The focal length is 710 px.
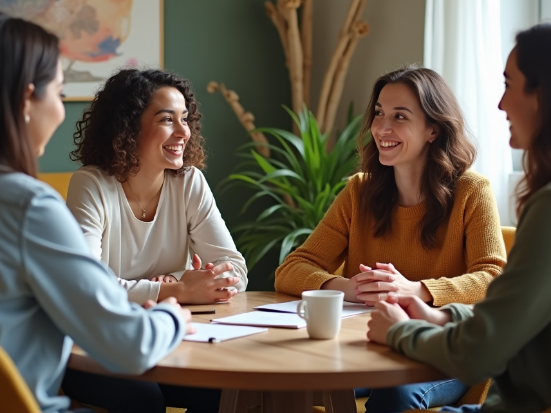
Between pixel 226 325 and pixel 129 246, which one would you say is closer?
pixel 226 325

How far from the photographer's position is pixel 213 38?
13.5ft

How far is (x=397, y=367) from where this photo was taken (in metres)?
1.24

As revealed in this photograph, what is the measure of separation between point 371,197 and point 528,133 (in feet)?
2.76

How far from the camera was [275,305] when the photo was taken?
1.83 meters

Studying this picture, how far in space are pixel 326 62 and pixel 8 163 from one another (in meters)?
3.28

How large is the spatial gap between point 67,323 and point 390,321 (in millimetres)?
618

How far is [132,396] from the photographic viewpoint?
5.91 feet

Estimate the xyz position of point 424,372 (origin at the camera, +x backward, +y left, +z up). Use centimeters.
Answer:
(-127, -27, -29)

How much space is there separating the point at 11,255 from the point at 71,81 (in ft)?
8.96

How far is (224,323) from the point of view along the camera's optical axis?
1.61 metres

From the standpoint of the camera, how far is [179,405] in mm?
2015

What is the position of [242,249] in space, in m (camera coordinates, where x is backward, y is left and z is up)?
(-3.69, 0.17, -0.22)

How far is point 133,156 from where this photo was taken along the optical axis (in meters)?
2.28

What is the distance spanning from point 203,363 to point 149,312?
162mm

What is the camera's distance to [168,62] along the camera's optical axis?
13.1ft

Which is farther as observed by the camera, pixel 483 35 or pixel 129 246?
pixel 483 35

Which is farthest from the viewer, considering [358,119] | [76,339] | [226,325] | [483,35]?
[358,119]

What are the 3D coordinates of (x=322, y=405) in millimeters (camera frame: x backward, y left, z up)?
(-2078, -138, -581)

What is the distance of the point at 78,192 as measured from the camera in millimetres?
2188

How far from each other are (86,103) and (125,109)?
1.53 metres

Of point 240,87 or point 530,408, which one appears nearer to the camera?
point 530,408

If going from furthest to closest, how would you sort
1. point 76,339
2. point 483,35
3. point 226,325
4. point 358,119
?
point 358,119
point 483,35
point 226,325
point 76,339
